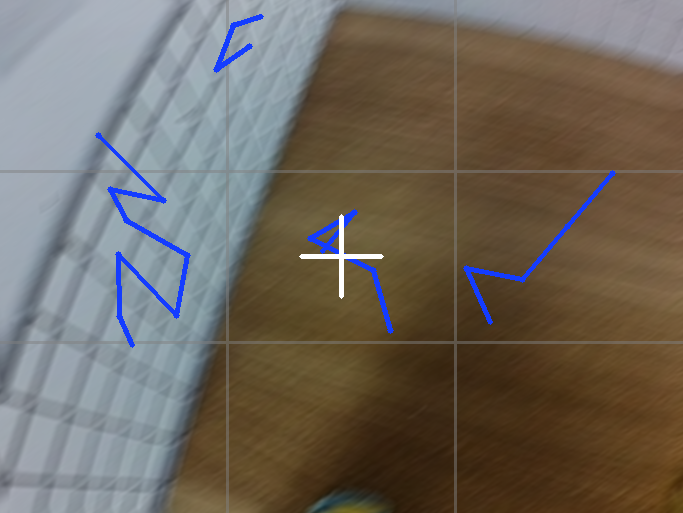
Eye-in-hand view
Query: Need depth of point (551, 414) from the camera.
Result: 4.9 inches
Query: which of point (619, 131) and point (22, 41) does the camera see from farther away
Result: Point (22, 41)
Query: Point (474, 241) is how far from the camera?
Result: 5.7 inches
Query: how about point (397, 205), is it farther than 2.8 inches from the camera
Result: Yes
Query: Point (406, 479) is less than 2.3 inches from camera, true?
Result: No
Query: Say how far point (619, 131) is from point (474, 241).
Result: 2.6 inches
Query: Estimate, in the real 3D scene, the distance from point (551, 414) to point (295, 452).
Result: 2.6 inches
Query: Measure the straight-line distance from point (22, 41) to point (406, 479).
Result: 10.3 inches
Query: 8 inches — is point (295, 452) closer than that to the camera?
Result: Yes
